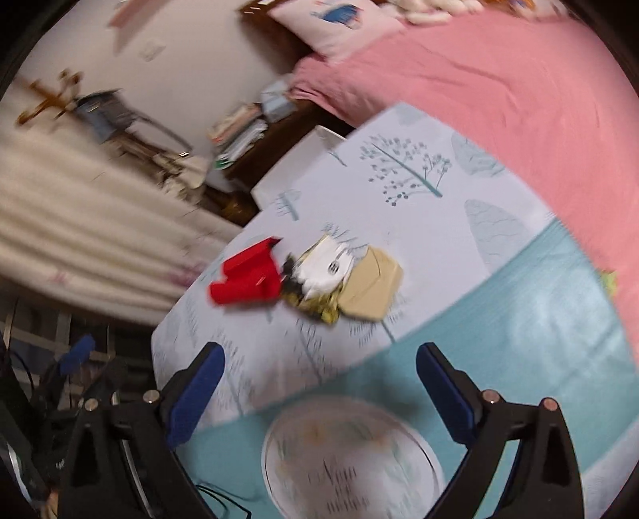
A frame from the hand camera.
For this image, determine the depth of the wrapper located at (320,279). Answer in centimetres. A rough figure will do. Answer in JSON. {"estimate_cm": 18}
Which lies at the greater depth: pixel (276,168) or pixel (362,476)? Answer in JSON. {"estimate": "pixel (276,168)"}
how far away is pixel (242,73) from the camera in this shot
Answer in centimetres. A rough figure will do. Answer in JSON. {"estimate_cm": 79}
